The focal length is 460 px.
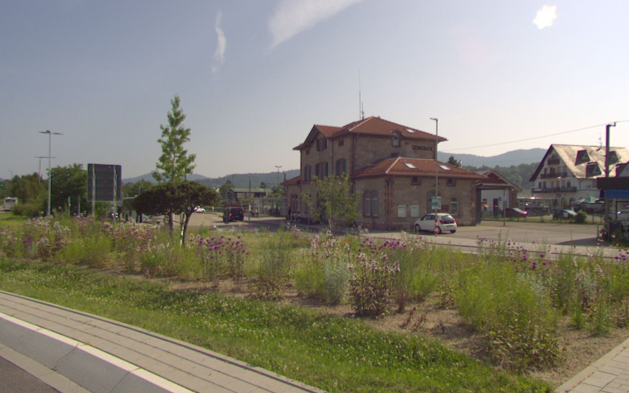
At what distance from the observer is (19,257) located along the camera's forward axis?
43.1 feet

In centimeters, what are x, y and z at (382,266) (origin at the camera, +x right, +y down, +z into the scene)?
(150, 150, 1010)

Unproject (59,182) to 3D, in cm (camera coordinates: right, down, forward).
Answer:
(-3086, -168, 5637)

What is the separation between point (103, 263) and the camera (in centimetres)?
1028

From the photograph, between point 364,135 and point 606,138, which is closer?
point 364,135

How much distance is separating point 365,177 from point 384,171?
10.7 ft

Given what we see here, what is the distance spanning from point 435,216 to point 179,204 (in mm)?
20977

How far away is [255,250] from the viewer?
15.2 metres

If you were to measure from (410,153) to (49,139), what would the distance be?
105 ft

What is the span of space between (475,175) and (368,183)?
30.8ft

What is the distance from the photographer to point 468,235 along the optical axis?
105ft

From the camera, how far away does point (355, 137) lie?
140 ft

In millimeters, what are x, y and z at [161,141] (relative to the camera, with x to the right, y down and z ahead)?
(-7508, -2665, 22798)

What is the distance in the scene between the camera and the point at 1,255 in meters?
13.6

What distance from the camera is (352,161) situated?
42515 millimetres

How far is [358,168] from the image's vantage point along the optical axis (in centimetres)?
4271

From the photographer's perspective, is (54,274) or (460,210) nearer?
(54,274)

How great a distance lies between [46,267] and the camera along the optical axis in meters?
11.0

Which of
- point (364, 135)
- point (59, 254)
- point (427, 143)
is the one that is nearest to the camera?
point (59, 254)

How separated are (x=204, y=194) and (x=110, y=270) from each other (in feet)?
20.2

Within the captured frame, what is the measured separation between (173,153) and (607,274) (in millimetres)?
19416

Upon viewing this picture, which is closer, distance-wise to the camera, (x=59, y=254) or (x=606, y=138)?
(x=59, y=254)

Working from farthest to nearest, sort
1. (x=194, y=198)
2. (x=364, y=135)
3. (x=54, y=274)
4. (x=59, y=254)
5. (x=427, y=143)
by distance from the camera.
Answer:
(x=427, y=143) → (x=364, y=135) → (x=194, y=198) → (x=59, y=254) → (x=54, y=274)
